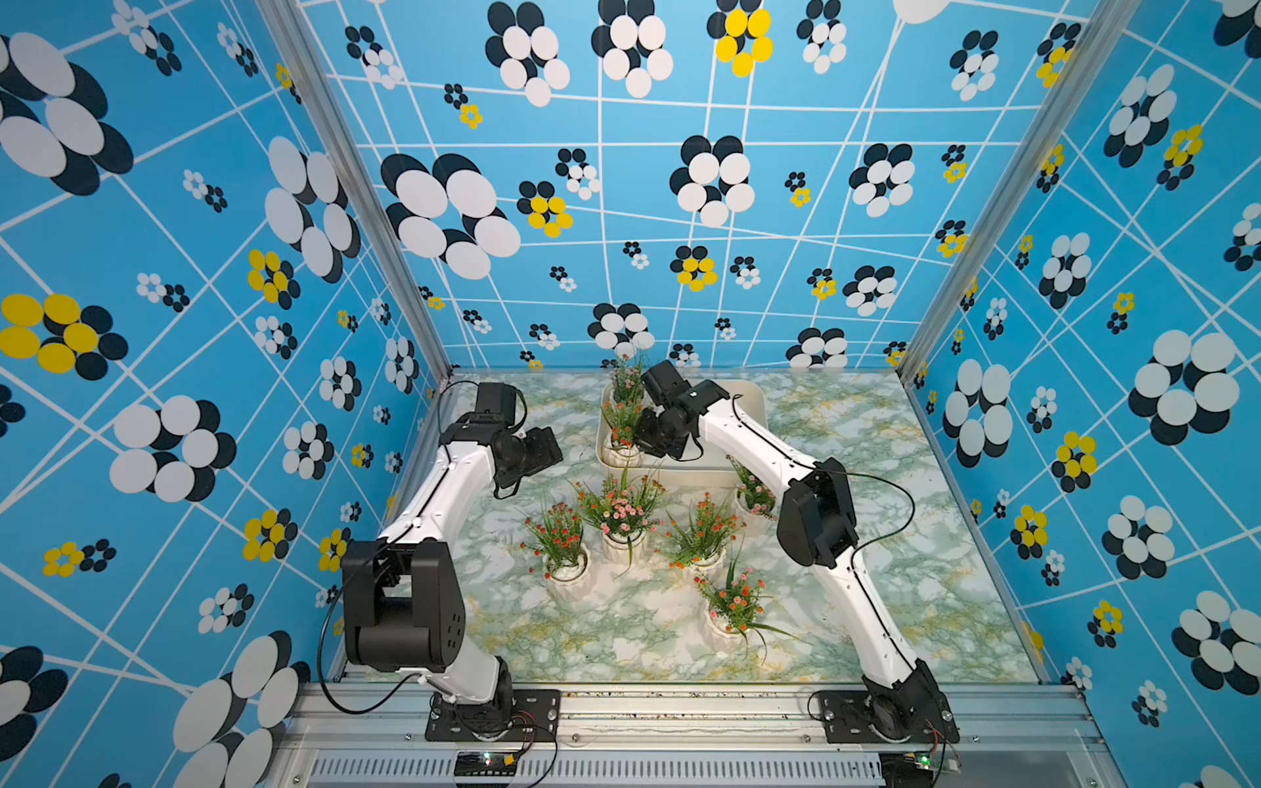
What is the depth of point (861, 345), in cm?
121.4
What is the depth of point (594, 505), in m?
0.826
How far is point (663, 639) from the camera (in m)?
0.829
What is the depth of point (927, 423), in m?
1.180
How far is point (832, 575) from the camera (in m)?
0.636
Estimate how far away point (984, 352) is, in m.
0.993
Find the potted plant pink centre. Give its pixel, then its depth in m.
(621, 510), 0.808 m
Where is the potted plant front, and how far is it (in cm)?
(734, 607), 70.7 cm
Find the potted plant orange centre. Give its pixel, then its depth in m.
(701, 544), 0.820 m
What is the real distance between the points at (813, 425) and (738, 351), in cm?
26.7
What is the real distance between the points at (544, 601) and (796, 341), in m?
0.835
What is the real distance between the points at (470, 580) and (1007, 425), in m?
1.058
